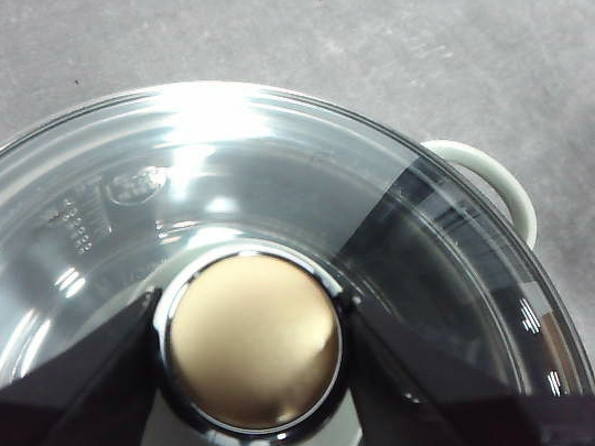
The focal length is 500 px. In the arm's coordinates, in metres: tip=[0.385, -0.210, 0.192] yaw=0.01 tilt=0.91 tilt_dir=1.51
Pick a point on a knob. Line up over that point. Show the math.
Knob: at (252, 339)
Spot straight below the gripper: (250, 303)
Offset right in the image ~ -0.001 m
Offset up in the image ~ -0.015 m
Image right, in the arm's axes = (cos(yaw), sin(yaw)) = (cos(0.01), sin(0.01)) = (1.000, 0.010)
Image up, in the arm's axes = (-sin(yaw), cos(yaw)) = (-0.010, 1.000)
Move = offset right * image right + offset up * image up = -0.001 * (1.000, 0.010) + (-0.015) * (-0.010, 1.000) = (-0.001, -0.015) m
New position = tip + move = (0.385, -0.210) + (-0.001, -0.015) = (0.384, -0.225) m
Length of the move = sqrt((-0.001)**2 + (-0.015)**2) = 0.015 m
Already lined up (within 0.02 m)? 0.015 < 0.02, so yes
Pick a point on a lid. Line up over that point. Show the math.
Lid: at (56, 214)
Spot straight below the gripper: (250, 303)
Offset right in the image ~ -0.075 m
Offset up in the image ~ 0.057 m
Image right, in the arm's axes = (cos(yaw), sin(yaw)) = (cos(0.01), sin(0.01)) = (1.000, 0.010)
Image up, in the arm's axes = (-sin(yaw), cos(yaw)) = (-0.010, 1.000)
Move = offset right * image right + offset up * image up = -0.075 * (1.000, 0.010) + 0.057 * (-0.010, 1.000) = (-0.076, 0.056) m
New position = tip + move = (0.385, -0.210) + (-0.076, 0.056) = (0.309, -0.154) m
Length of the move = sqrt((-0.076)**2 + 0.056**2) = 0.094 m
Already lined up (within 0.02 m)? 0.094 >= 0.02, so no
